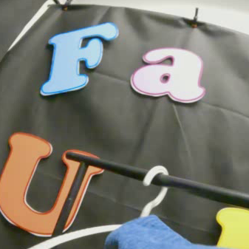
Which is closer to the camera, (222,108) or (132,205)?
(132,205)

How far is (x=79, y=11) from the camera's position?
819 millimetres

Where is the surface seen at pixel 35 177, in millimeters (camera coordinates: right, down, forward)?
(-238, 151, 579)

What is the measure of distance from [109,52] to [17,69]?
0.981 ft

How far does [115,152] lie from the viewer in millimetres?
600

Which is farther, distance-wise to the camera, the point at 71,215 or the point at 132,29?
the point at 132,29

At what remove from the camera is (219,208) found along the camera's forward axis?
50.1cm

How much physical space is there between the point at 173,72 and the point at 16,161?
526 mm

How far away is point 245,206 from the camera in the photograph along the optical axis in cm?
18.5

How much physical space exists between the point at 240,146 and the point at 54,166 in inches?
19.42

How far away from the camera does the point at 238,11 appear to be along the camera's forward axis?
108.1 centimetres

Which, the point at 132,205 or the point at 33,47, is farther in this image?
the point at 33,47

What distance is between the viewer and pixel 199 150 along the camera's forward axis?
0.578 metres

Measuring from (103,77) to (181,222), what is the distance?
0.493 m

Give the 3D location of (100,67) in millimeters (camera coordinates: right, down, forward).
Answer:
(-70, -197, 694)

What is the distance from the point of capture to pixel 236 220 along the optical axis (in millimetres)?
462

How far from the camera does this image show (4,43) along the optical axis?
670 millimetres

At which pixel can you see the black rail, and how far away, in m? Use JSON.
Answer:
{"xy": [245, 197], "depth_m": 0.187}
